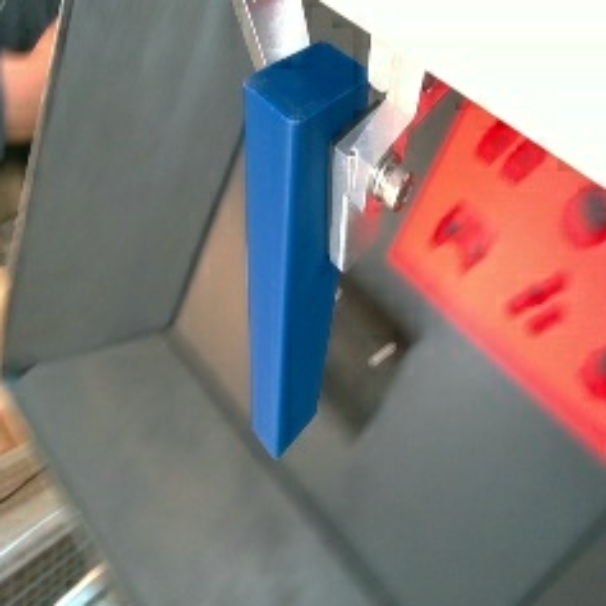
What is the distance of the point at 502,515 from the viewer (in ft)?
1.347

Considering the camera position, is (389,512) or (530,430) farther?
(389,512)

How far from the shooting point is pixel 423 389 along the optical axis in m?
0.435

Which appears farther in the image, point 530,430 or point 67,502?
point 67,502

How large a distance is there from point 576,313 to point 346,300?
0.723ft

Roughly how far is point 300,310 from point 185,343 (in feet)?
1.572

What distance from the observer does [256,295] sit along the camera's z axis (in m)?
0.150

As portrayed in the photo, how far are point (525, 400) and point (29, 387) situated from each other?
0.640 meters

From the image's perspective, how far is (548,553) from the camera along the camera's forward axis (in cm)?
39.4

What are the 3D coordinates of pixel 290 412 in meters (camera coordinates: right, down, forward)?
(-0.006, 0.038, 0.186)

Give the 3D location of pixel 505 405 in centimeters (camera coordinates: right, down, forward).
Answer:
(20.2, 7.7, 39.7)

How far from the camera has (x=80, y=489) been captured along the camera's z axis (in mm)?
523

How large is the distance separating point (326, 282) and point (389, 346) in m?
0.304

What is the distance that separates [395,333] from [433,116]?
0.174 meters

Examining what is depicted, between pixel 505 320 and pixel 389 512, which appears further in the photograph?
pixel 389 512

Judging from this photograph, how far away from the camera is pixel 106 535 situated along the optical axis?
505mm

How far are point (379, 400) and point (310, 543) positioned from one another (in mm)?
169

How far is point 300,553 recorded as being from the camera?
49.6 centimetres

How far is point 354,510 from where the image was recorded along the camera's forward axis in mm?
493

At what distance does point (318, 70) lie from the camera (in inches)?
4.66

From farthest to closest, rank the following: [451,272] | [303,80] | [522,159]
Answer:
[451,272], [522,159], [303,80]

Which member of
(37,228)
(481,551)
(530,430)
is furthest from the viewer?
(37,228)

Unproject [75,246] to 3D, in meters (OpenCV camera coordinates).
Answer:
(-0.300, -0.056, 0.523)
